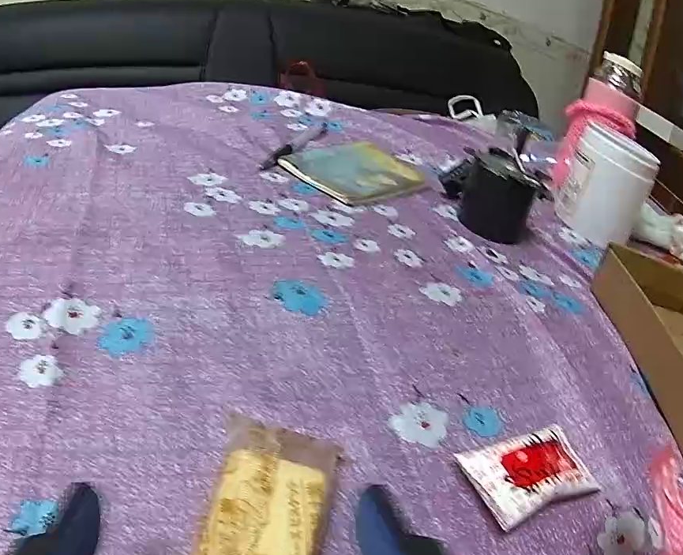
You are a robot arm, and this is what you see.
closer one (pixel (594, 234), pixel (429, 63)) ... Pixel (594, 234)
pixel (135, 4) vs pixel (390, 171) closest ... Pixel (390, 171)
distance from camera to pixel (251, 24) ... 1223 millimeters
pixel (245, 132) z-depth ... 441 millimeters
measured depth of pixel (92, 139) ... 376 millimeters
